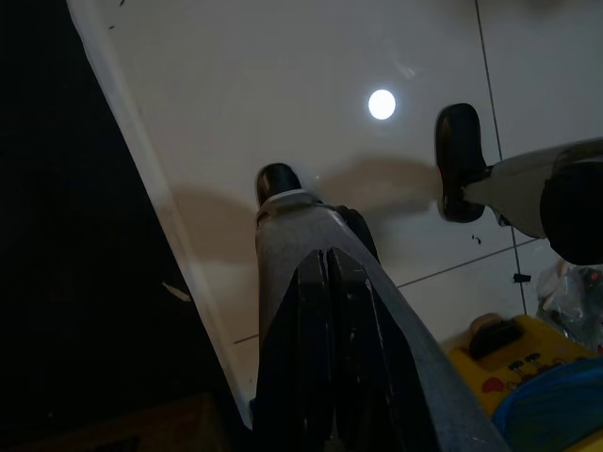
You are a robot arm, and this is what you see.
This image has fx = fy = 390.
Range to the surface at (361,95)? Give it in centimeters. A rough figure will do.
The z-distance from the camera to the surface at (361,95) is 59 cm.
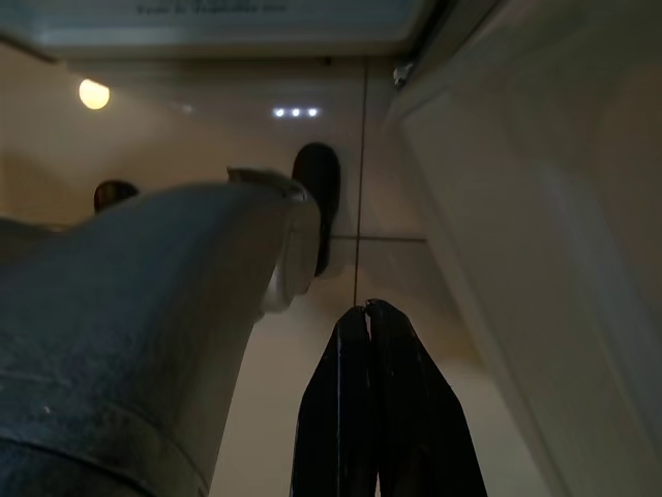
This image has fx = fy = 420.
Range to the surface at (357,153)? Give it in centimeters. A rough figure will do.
The z-distance from the camera to the surface at (357,153) is 62 cm.
